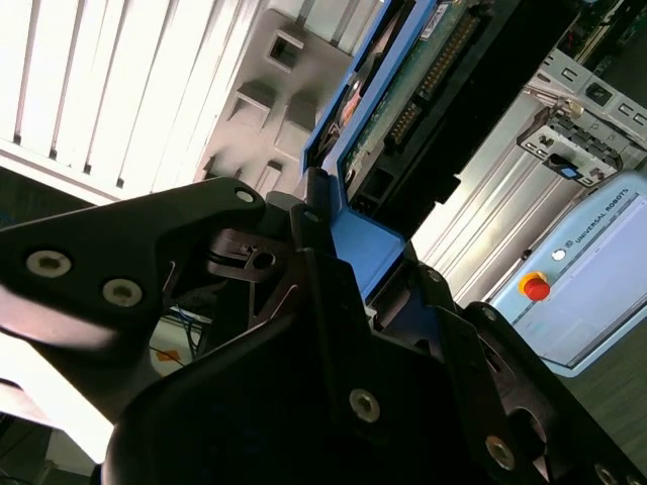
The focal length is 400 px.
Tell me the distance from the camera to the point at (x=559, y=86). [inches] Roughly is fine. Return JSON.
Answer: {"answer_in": 11}
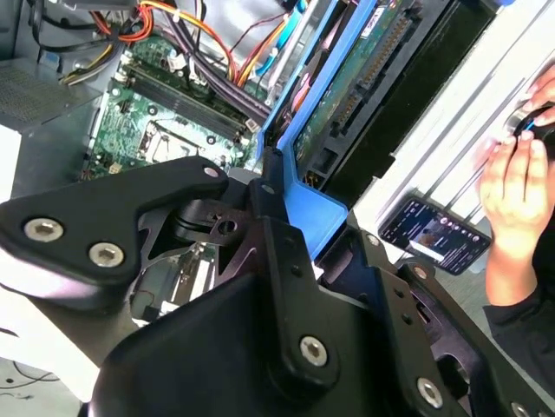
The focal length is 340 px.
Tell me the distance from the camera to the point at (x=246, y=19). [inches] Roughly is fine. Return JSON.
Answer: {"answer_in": 14}
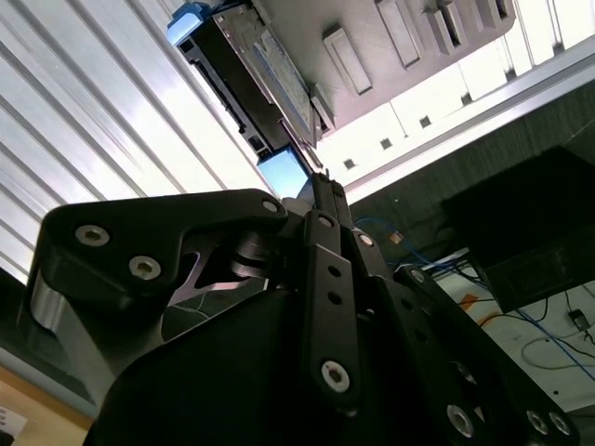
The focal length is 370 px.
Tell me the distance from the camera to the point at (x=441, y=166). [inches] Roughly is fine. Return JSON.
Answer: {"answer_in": 49}
